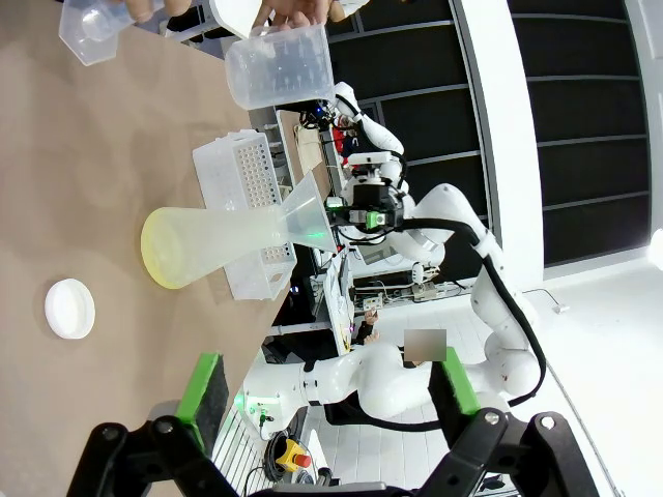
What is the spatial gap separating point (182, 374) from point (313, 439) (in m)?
0.922

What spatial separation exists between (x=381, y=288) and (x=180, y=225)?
4.518 m

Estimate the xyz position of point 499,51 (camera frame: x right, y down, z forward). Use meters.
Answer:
(1.972, -2.366, 3.588)

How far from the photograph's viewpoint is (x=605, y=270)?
426.5 cm

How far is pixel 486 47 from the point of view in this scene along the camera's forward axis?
3.593m

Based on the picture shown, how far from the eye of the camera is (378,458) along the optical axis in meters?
2.718

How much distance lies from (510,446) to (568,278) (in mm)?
5389

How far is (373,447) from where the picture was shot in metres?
2.832

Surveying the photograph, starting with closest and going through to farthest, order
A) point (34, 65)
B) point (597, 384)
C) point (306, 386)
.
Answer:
point (34, 65), point (306, 386), point (597, 384)

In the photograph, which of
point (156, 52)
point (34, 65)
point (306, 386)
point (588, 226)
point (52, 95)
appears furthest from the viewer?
point (588, 226)

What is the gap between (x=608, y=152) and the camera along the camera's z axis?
12.579 ft

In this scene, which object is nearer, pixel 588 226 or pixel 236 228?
pixel 236 228

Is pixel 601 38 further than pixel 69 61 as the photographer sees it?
Yes

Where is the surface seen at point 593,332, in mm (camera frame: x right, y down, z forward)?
(2846, 837, 3295)

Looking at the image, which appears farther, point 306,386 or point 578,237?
point 578,237

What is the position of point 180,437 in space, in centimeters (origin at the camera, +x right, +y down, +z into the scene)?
(-4.1, 5.0, 9.0)

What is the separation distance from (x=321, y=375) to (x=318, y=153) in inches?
71.90

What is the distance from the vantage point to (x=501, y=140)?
3969 millimetres

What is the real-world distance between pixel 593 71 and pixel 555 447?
17.299 feet

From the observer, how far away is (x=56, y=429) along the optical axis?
229 millimetres

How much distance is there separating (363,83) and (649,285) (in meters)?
4.521

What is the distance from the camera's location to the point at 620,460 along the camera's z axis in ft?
6.165

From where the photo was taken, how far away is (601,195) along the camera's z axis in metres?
4.064
